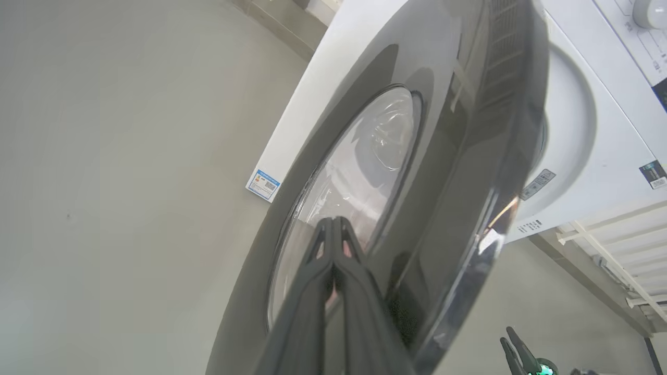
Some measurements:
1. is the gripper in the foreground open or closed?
Closed or nearly closed, tips together
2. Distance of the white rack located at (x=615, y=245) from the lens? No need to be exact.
59 inches
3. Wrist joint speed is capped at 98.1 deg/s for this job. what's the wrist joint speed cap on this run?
98.1 deg/s
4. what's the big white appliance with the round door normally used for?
It's a front-loading laundry machine, used for washing or drying clothes.
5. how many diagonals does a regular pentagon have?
A regular pentagon has five diagonals.
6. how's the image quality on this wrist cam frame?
Bright but hazy and a bit soft
